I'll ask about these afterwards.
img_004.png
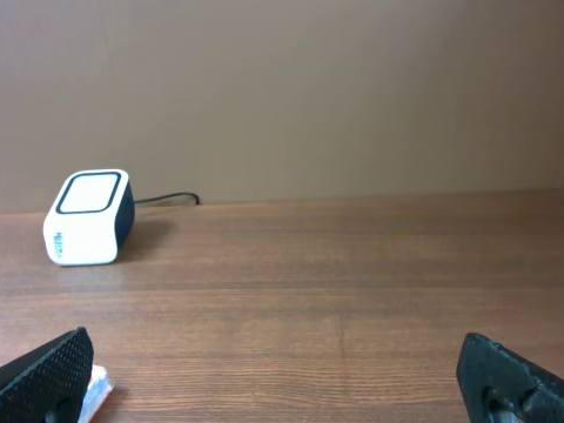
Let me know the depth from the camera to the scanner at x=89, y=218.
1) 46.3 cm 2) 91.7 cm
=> 1) 46.3 cm
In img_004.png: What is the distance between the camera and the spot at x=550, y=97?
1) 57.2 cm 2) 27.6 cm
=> 1) 57.2 cm
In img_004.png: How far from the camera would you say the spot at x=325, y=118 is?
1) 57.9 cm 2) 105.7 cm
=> 1) 57.9 cm
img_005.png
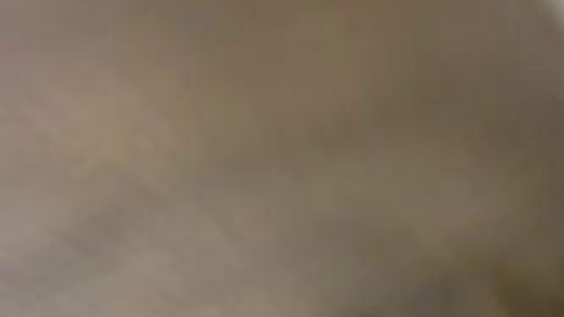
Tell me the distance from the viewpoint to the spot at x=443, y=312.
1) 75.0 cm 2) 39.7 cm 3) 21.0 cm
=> 3) 21.0 cm
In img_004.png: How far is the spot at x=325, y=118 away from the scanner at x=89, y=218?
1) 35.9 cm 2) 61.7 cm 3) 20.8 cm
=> 1) 35.9 cm
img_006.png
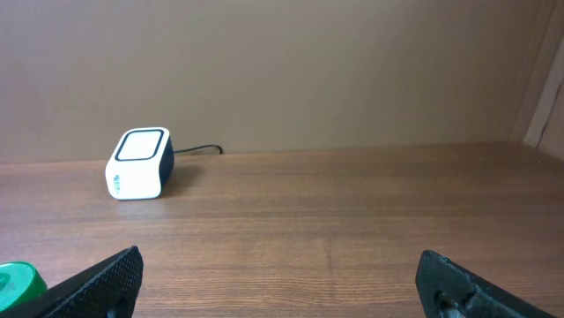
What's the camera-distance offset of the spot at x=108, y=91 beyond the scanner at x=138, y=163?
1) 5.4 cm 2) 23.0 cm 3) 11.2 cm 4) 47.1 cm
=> 3) 11.2 cm
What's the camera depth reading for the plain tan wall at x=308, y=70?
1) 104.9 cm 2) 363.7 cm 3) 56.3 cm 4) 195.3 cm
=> 3) 56.3 cm
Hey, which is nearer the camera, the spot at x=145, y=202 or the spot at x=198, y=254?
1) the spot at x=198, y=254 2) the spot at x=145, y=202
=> 1) the spot at x=198, y=254
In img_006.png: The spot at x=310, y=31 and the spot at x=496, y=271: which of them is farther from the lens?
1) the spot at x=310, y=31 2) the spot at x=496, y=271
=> 1) the spot at x=310, y=31
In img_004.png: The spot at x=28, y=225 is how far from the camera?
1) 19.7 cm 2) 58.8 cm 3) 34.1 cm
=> 2) 58.8 cm
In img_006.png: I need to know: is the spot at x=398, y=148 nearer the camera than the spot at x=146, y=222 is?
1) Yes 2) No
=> 2) No
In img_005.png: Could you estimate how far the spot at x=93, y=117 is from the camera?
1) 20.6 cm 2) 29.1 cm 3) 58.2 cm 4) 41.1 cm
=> 1) 20.6 cm
